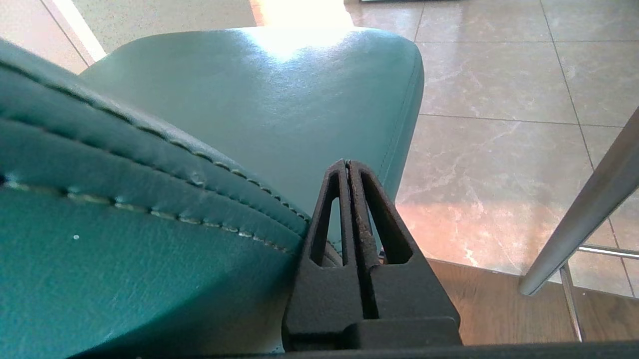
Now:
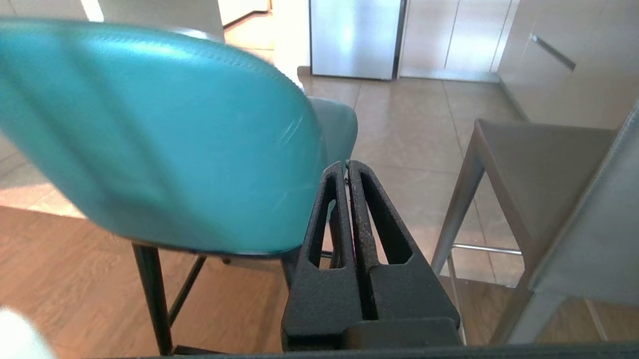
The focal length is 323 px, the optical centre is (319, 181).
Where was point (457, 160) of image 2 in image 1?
[562, 103]
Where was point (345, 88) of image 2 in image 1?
[403, 15]
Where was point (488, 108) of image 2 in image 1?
[610, 20]
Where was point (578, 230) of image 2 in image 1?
out of view
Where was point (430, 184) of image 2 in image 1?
[522, 141]
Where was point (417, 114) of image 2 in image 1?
[501, 41]
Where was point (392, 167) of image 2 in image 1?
[466, 117]
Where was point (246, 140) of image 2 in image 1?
out of view
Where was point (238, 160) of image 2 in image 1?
out of view
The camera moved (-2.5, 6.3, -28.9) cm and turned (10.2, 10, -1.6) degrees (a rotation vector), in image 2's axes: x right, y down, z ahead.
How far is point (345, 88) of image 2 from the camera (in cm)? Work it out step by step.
Match in image 1: (403, 15)
Lens distortion: small
With the camera's turn undone = (403, 15) rotated by (-10.2, -10, 1.6) degrees = (344, 87)
Parallax in x = 344 - 345 = -1 px, too small to triangulate
Depth by eye: about 230.6 cm
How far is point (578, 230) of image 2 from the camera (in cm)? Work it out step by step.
Match in image 1: out of view, so can't triangulate
Depth by eye: about 33.6 cm
